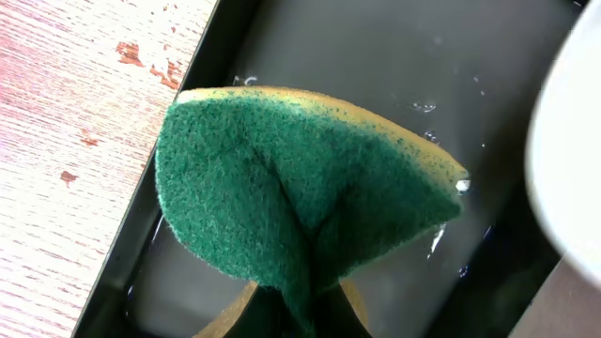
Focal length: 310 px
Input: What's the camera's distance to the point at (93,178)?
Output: roughly 15.0 centimetres
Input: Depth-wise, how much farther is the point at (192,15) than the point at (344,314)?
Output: roughly 7.8 centimetres
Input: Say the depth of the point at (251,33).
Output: roughly 14.3 centimetres
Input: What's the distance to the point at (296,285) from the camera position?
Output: roughly 7.2 centimetres
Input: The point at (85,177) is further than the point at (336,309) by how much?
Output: roughly 8.4 centimetres
